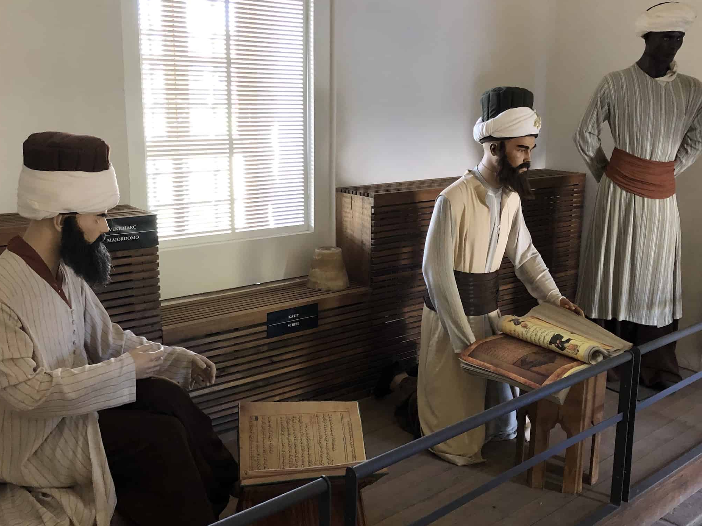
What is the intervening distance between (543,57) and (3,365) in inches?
144

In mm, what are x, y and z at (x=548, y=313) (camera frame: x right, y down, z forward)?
(798, 204, 2779)

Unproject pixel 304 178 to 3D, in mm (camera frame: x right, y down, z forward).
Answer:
(-233, -421, 3426)

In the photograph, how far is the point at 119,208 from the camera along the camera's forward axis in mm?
2684

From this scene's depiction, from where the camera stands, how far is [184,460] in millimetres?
1939

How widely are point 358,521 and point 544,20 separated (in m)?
3.37

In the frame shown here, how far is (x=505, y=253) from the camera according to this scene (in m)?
3.34

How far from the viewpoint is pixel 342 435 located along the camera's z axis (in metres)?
2.12

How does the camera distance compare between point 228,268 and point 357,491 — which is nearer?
point 357,491

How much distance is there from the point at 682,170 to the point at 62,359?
3.06m

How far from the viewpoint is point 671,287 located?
3482 mm

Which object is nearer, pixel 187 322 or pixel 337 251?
pixel 187 322

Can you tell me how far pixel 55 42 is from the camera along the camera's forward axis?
257 centimetres

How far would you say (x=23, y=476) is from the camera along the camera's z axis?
1807 mm

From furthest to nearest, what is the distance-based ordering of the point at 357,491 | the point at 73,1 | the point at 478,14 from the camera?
the point at 478,14
the point at 73,1
the point at 357,491

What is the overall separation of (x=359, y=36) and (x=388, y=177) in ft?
2.48

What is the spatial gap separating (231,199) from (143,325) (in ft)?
2.68

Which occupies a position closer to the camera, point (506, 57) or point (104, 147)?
point (104, 147)

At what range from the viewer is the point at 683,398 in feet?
11.6

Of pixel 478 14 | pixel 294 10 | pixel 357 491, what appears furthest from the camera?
pixel 478 14

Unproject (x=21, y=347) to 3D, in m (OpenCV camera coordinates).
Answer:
(-0.83, 0.21, 1.75)

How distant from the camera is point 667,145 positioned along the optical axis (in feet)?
10.9

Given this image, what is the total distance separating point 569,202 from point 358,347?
1.67m
